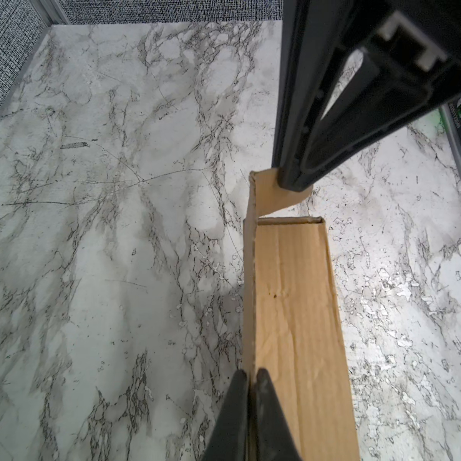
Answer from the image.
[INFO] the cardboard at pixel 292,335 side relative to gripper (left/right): Right
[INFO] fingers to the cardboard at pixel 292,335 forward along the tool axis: 1.1 inches
